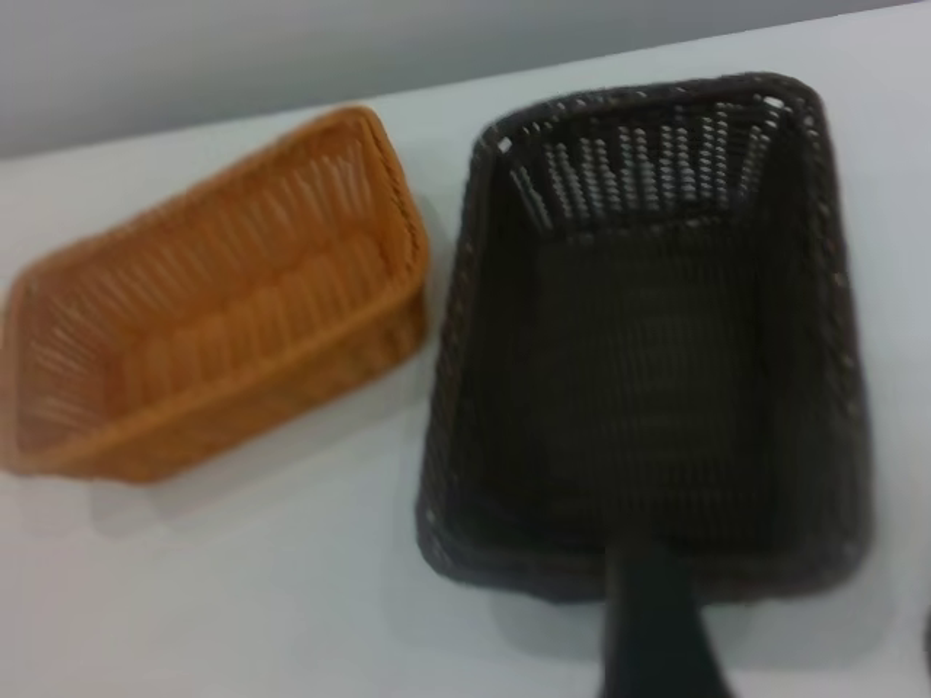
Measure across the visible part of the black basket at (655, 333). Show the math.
Real size ≈ 19.9 cm
Opposite edges: (441, 346), (855, 335)
Size in the image = √((855 − 441)² + (346 − 335)²) = 414 px
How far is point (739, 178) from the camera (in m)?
0.553
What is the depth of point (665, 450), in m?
0.499
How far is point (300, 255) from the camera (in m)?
0.682
